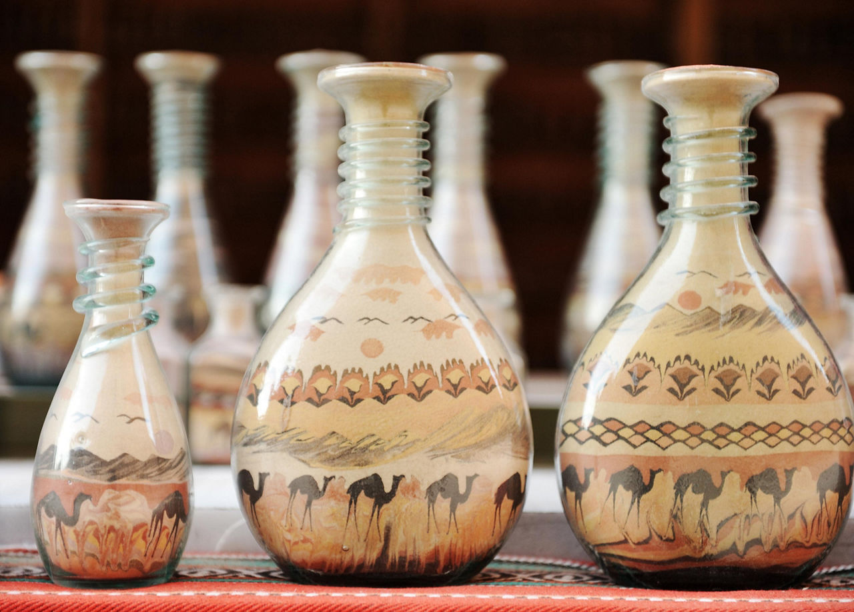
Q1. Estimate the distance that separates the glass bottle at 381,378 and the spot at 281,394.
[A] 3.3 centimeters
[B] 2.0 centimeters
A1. [A] 3.3 centimeters

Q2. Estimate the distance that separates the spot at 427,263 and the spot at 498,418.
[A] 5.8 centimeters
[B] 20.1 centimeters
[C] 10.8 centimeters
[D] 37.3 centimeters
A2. [A] 5.8 centimeters

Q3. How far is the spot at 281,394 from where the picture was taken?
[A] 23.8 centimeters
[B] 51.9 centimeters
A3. [B] 51.9 centimeters

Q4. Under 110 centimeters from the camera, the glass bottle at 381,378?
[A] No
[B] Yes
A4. [B] Yes

